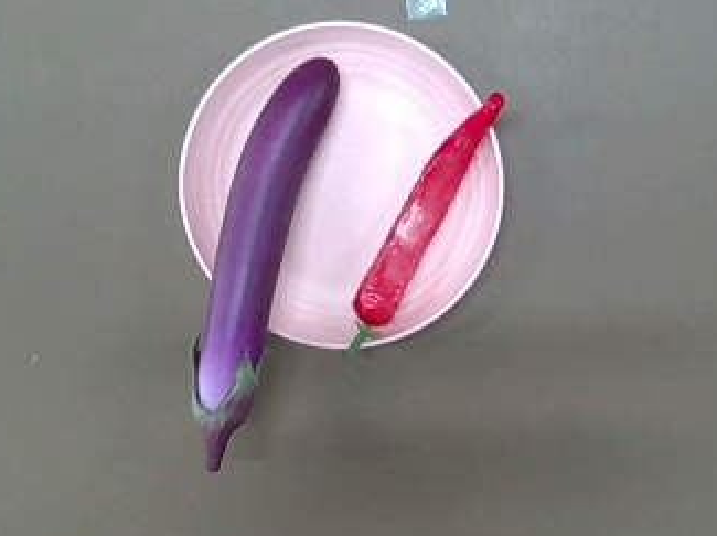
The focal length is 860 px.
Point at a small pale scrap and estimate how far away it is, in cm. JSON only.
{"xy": [426, 1], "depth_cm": 51.7}
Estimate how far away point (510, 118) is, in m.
0.523
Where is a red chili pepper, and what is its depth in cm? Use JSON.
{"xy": [426, 206], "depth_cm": 50.7}
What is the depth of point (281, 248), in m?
0.501
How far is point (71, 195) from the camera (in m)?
0.546
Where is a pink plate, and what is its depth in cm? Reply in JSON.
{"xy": [402, 102], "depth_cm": 51.9}
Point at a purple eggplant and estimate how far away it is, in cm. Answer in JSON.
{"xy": [274, 162], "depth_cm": 48.7}
